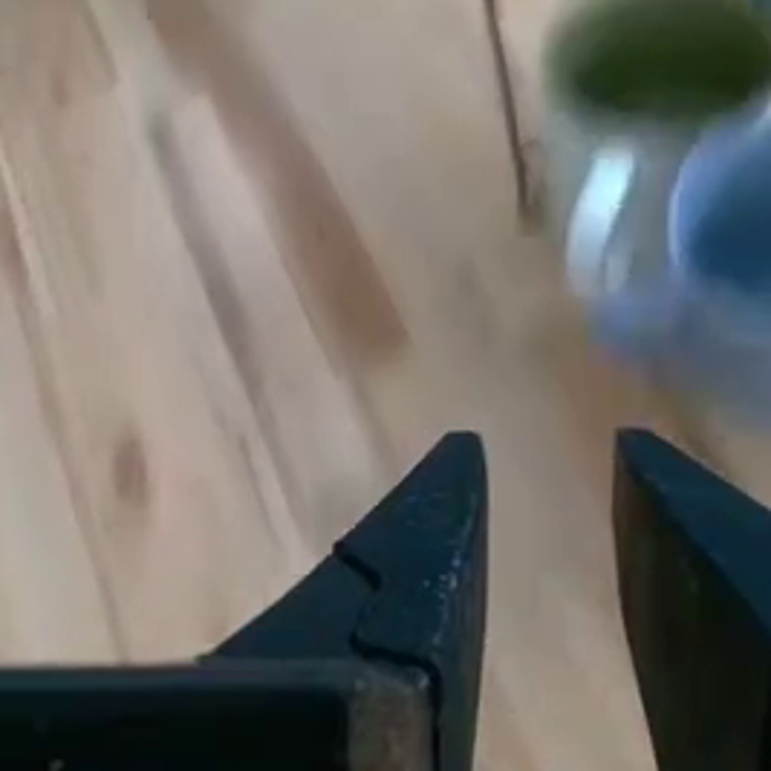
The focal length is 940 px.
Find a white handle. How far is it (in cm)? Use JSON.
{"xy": [593, 249], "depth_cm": 34.5}
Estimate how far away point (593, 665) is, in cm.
38.4
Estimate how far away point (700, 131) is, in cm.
34.8
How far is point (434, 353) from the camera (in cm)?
46.5
